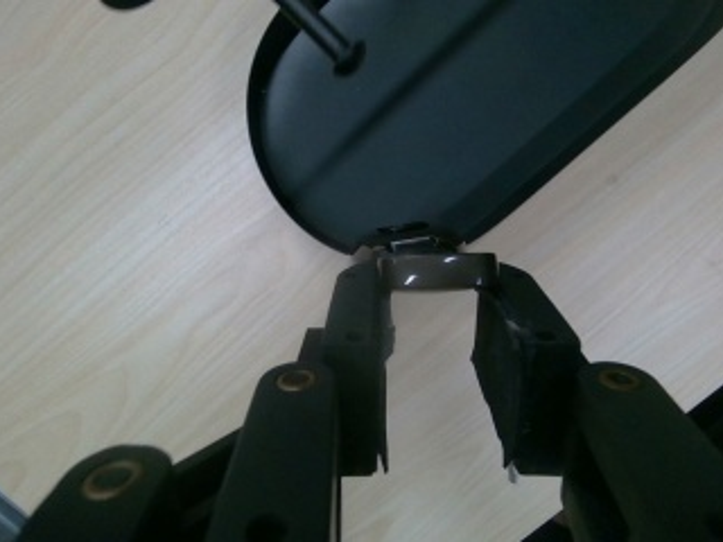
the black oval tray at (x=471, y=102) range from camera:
27.0 centimeters.
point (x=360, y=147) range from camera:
27.4 centimeters.
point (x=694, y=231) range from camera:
28.3 centimeters.
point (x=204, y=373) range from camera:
29.8 centimeters.
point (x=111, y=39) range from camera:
26.5 centimeters.
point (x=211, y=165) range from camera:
27.7 centimeters.
